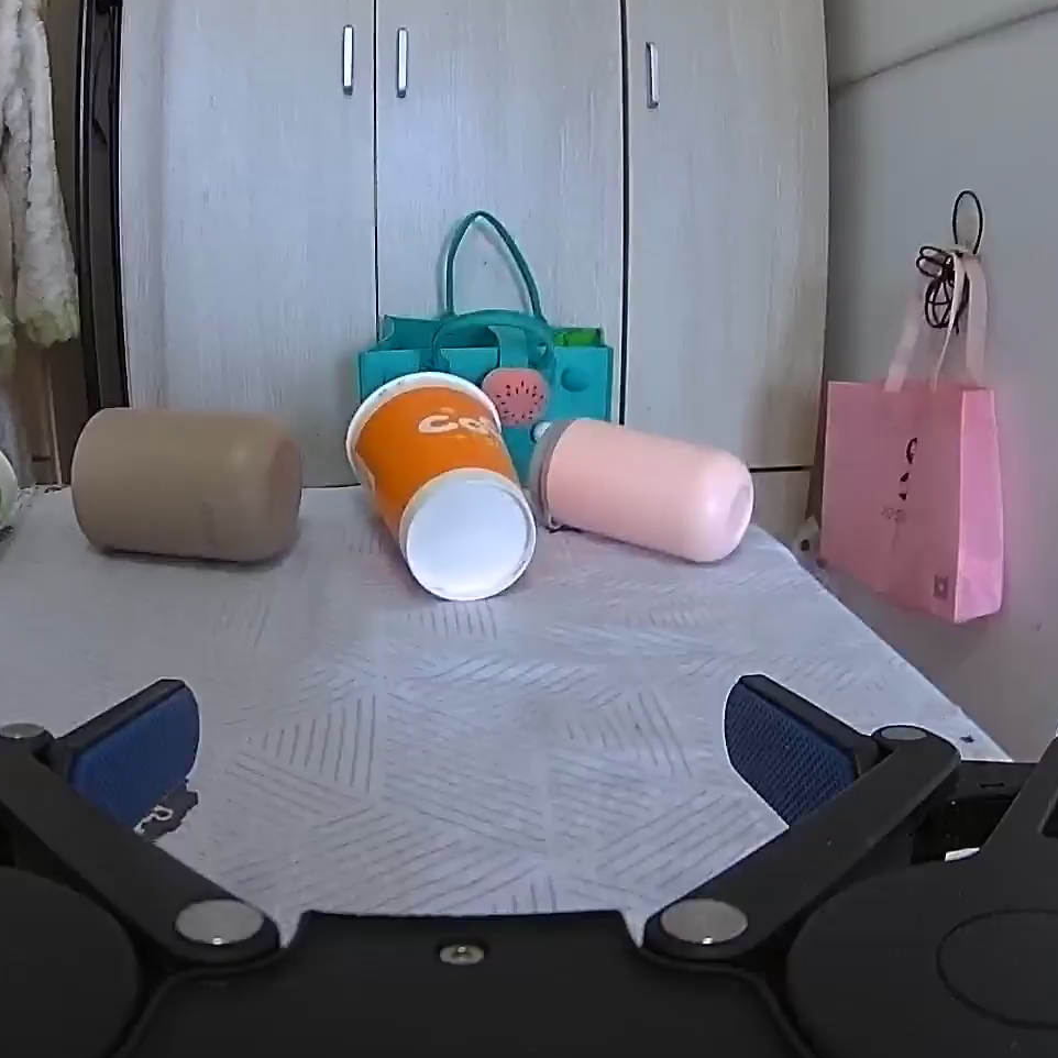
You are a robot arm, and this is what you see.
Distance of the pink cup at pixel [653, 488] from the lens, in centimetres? Estimated at 40.5 centimetres.
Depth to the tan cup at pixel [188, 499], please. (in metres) Around 0.370 metres.
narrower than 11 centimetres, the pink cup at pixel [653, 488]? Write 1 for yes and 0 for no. 1
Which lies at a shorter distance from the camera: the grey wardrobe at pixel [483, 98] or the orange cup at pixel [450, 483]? The orange cup.
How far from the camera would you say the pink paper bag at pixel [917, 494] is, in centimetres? Close to 84.1 centimetres.
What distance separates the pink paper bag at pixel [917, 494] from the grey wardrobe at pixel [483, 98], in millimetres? Looks like 743 millimetres.
